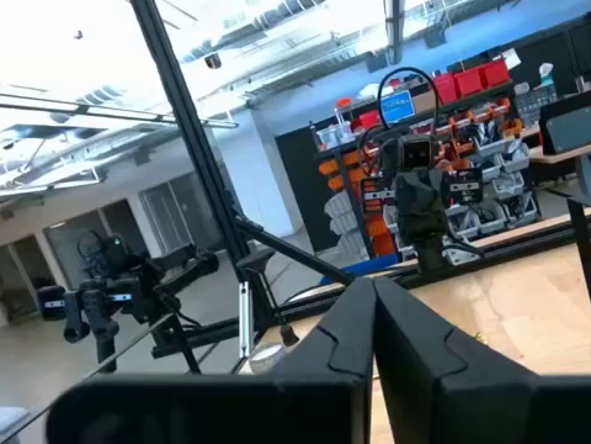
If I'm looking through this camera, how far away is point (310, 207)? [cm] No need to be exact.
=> 473cm
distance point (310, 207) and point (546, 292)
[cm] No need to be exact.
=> 421cm
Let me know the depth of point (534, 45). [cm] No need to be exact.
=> 415cm
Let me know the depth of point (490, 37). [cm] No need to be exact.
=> 433cm
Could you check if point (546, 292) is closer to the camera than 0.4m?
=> no
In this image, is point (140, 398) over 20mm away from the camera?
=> yes
